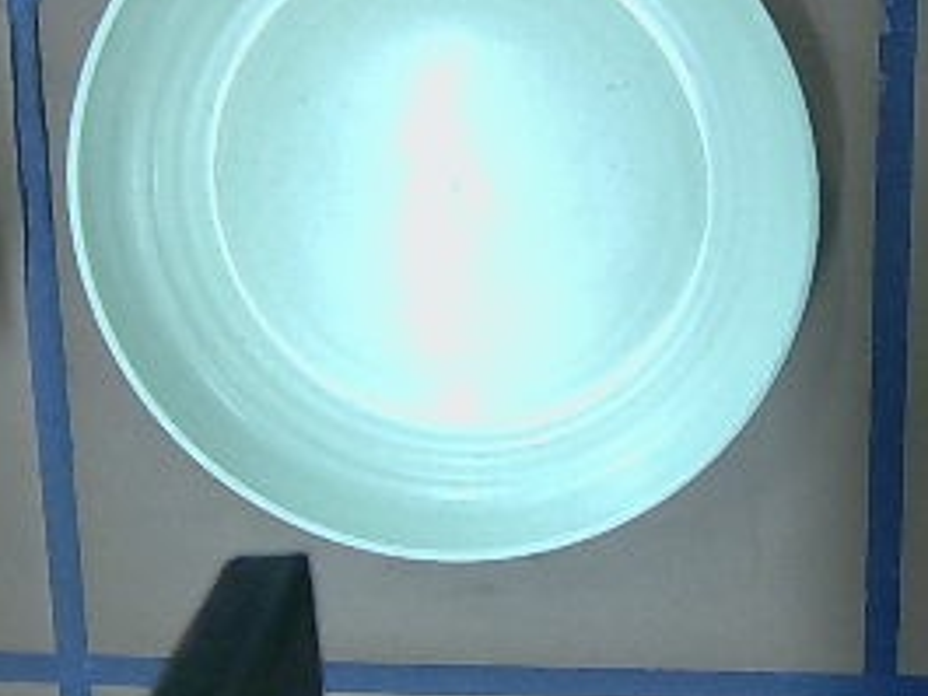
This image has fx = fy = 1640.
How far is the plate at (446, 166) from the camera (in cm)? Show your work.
True size ≈ 19.5 cm
Edge pixels: (68, 187), (817, 187)
Size in pixels = 817 - 68 = 749 px
Distance from the camera = focal length × true size / size in pixels = 1640 × 19.5 / 749 = 42.7 cm
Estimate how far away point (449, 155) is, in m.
0.439
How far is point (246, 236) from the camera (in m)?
0.445
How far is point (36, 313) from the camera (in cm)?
46.1
